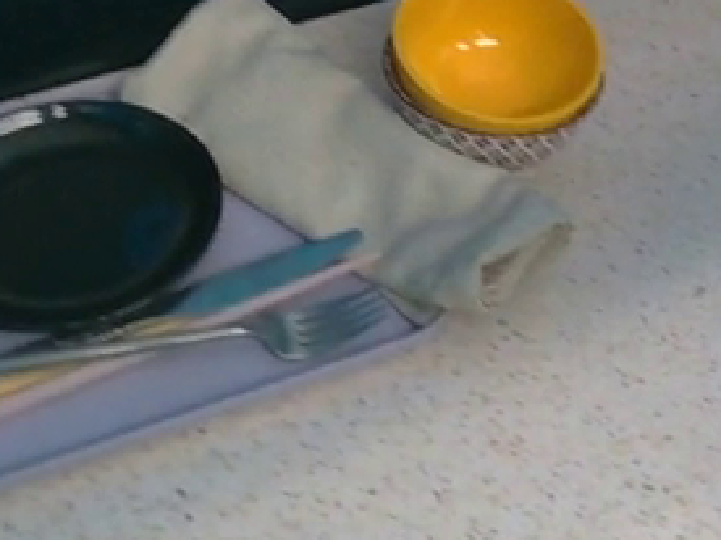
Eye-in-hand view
Query: How far does the spot at 410,460 lie from the point of view of this shot? Reply in plain English.
Result: The z-distance from the camera to the spot at 410,460 is 45.7 centimeters.
Query: how far away is the black plate at 58,216 from the folded napkin at 331,148
Reply in plain English.
Result: Straight-line distance, the folded napkin at 331,148 to the black plate at 58,216: 14.0 centimeters.
Query: Distance from camera to the folded napkin at 331,148: does it exceed 120 centimeters? Write 1 for yes and 0 for no.
Result: 0
Query: What is the direct line distance between the spot at 253,517 and the spot at 410,460? Reply in plain English.
Result: Straight-line distance, the spot at 253,517 to the spot at 410,460: 7.1 centimeters.
